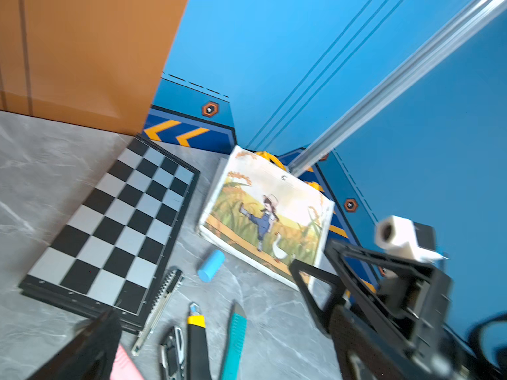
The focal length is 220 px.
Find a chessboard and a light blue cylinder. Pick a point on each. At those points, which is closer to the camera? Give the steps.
Chessboard: pixel (98, 270), depth ≈ 31.0 cm
Light blue cylinder: pixel (206, 273), depth ≈ 41.5 cm
Depths: 31.0 < 41.5
Answer: chessboard
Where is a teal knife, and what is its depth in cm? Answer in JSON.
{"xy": [239, 321], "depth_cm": 41.5}
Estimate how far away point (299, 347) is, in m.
0.474
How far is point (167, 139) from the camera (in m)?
0.577
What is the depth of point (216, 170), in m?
0.609
